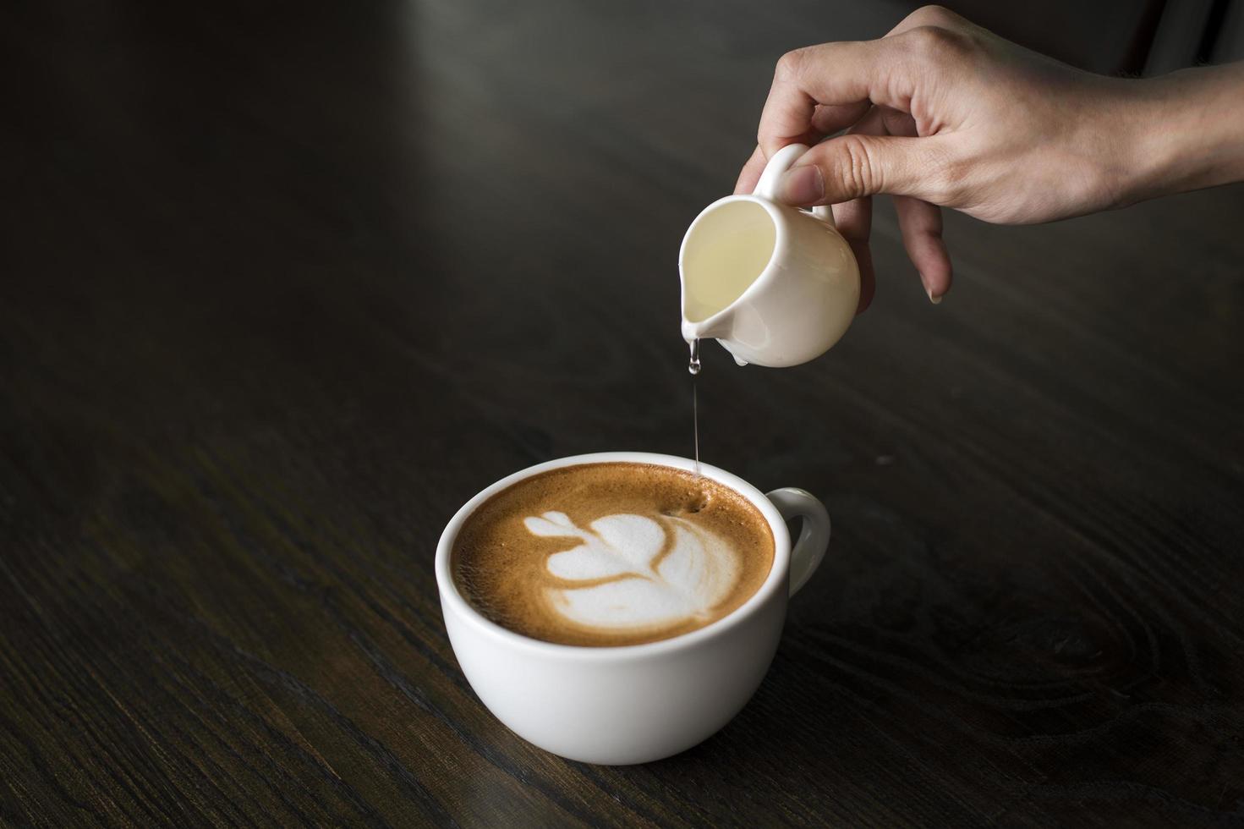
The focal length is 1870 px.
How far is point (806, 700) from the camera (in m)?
0.547
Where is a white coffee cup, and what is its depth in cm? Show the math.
Pixel: (633, 676)
Edges: (480, 699), (824, 553)
Apparent span = √((824 - 480)² + (699 - 553)²) = 374 px
Physical span ≈ 10.1 cm
Distance = focal length · physical span / apparent span = 1870 · 10.1 / 374 = 50.5 cm
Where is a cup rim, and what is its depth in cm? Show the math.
Pixel: (617, 651)
Edges: (438, 577), (789, 549)
Apparent span = √((789 - 438)² + (577 - 549)²) = 352 px
Physical span ≈ 9.7 cm
Distance = focal length · physical span / apparent span = 1870 · 9.7 / 352 = 51.5 cm
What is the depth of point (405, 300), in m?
0.789
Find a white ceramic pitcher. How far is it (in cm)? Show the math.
Pixel: (768, 274)
Edges: (745, 197), (792, 364)
Apparent span = √((792 - 745)² + (364 - 197)²) = 173 px
Physical span ≈ 5.2 cm
Distance = focal length · physical span / apparent span = 1870 · 5.2 / 173 = 56.2 cm
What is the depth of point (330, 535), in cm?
62.1
